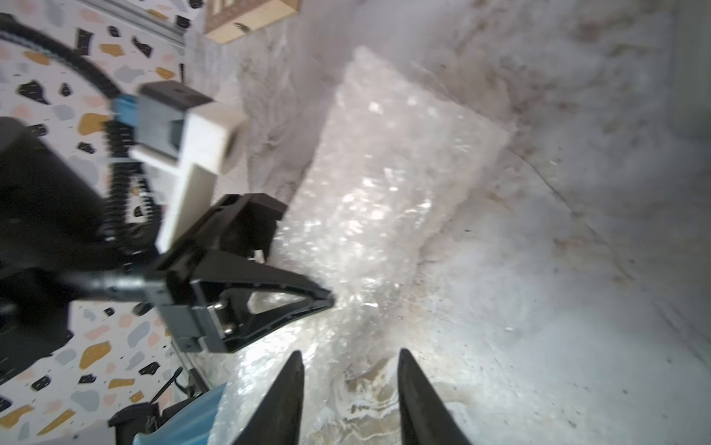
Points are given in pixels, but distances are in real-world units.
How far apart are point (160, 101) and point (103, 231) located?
98 millimetres

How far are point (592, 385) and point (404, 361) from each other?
10.1 cm

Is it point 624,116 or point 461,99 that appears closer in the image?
point 624,116

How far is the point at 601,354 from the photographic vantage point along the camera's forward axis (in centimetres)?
11.3

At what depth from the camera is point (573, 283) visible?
120mm

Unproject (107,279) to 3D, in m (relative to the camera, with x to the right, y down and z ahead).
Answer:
(-0.159, 0.036, 0.162)

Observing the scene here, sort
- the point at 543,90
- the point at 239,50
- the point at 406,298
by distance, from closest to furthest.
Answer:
the point at 543,90
the point at 406,298
the point at 239,50

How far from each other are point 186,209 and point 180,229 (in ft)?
0.048

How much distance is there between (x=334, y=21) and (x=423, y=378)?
278 mm

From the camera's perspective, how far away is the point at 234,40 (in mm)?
402

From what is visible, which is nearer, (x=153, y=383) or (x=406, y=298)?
(x=406, y=298)

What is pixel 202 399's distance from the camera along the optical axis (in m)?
0.293

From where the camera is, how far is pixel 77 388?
573 mm

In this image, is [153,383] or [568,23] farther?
[153,383]

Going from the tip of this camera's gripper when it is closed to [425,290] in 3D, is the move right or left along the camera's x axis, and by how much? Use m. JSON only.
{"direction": "right", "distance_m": 0.051}

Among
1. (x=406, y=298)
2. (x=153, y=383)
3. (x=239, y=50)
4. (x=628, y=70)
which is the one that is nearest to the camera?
(x=628, y=70)

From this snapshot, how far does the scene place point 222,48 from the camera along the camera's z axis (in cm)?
44.0

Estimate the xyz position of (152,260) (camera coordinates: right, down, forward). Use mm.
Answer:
(-130, 24, 163)

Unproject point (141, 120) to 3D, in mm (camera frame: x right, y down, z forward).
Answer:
(-109, -49, 130)

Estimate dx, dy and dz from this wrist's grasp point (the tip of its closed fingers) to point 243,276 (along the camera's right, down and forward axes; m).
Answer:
(-0.061, -0.021, 0.046)

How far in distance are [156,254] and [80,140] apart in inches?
25.35

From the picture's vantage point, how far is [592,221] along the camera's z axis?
0.116 m

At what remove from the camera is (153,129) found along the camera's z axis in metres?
0.131

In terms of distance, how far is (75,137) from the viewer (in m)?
0.549

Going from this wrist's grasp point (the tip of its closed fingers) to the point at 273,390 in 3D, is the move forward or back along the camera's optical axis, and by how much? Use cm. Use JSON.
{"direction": "back", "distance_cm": 2.2}

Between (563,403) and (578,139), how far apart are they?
12.0 centimetres

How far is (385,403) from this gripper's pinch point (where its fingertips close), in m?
0.131
